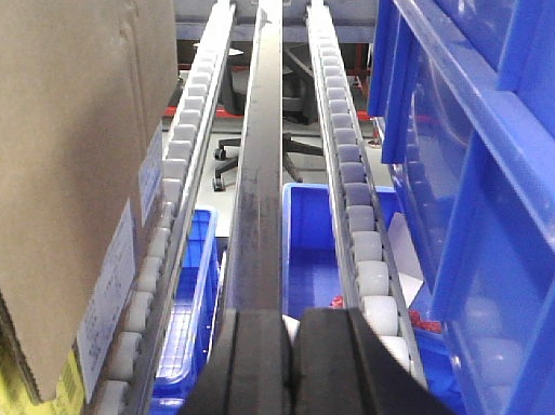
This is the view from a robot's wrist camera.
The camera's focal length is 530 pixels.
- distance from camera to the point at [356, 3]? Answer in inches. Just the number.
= 41.4
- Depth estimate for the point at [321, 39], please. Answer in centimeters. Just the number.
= 81.6
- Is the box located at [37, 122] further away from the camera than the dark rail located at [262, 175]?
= no
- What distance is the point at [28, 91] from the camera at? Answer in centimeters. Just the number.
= 18.3
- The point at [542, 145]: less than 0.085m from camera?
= no
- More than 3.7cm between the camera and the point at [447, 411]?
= yes
